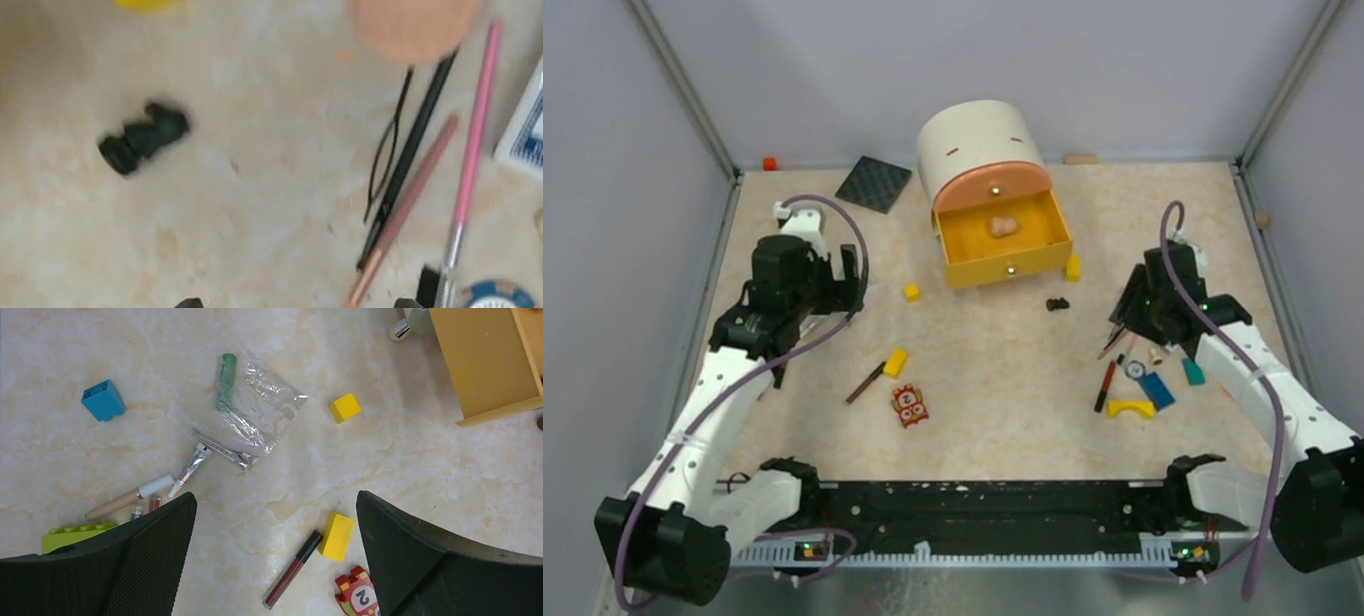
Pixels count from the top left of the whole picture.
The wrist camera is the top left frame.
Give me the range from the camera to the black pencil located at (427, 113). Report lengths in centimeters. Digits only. 25.5
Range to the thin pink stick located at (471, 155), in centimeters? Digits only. 24.9
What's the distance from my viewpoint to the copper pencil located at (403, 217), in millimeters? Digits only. 263
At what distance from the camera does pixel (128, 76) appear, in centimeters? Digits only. 30.9
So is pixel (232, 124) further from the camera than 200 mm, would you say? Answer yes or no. Yes
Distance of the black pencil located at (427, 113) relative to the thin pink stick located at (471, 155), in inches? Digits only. 1.0
